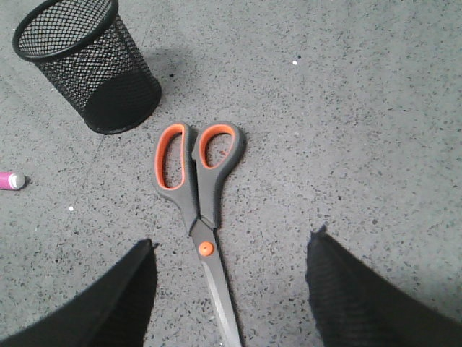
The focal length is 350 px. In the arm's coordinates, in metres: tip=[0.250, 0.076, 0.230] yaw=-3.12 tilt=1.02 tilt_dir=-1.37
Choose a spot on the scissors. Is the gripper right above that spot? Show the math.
Scissors: pixel (196, 195)
Going straight down, the gripper lands at: (291, 332)
Error right in the picture: about -0.059 m
Error up in the picture: about 0.097 m
Picture right, in the arm's axes = (cos(yaw), sin(yaw)) = (cos(-3.12), sin(-3.12)) = (-1.000, -0.022)
Picture up, in the arm's axes = (-sin(yaw), cos(yaw)) = (0.022, -1.000)
Move = error right * picture right + error up * picture up = -0.059 * (-1.000, -0.022) + 0.097 * (0.022, -1.000) = (0.061, -0.096) m
New position = tip + move = (0.250, 0.076) + (0.061, -0.096) = (0.311, -0.020) m
Length of the move = sqrt(0.061^2 + (-0.096)^2) = 0.114 m
Lined up (within 0.02 m)? 0.114 >= 0.02, so no
